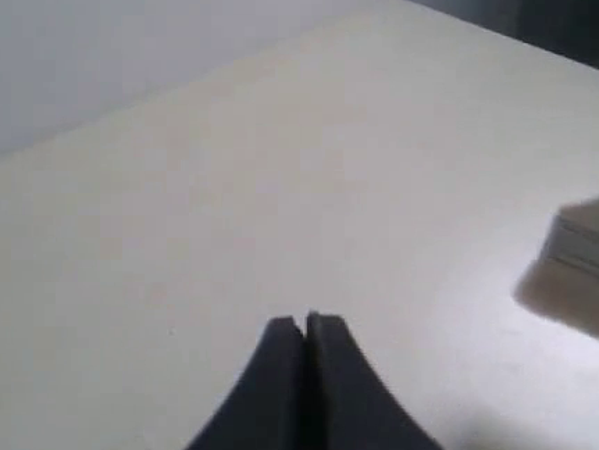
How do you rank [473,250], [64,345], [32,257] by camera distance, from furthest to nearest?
[473,250], [32,257], [64,345]

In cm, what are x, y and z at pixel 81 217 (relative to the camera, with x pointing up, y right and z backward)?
(0.6, -16.4, -51.6)

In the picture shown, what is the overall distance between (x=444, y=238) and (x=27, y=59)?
1.178ft

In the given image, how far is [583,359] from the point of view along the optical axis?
473mm

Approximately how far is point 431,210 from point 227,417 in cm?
51.8

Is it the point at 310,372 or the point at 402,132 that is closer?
the point at 310,372

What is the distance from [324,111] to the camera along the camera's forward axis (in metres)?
0.702

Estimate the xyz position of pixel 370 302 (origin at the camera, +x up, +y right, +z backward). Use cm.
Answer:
(-5.4, 5.0, -48.8)

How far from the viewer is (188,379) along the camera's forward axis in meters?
0.413

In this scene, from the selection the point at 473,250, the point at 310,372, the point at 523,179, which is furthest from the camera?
the point at 523,179

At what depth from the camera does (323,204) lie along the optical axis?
57.2 centimetres

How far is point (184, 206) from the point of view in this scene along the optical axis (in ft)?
1.784

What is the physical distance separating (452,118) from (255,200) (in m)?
0.277

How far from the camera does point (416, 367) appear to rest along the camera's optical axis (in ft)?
1.465

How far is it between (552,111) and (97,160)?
50.3 centimetres

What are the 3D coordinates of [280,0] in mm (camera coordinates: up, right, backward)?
(249, -22, -745)

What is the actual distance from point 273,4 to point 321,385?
700 millimetres

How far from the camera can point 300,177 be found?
0.599m

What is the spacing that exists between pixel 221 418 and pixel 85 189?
1.596ft

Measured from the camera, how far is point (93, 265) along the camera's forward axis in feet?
1.564

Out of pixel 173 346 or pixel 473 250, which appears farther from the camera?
pixel 473 250

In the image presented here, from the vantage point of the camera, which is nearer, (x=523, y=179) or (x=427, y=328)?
(x=427, y=328)

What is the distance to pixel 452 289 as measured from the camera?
1.675 ft
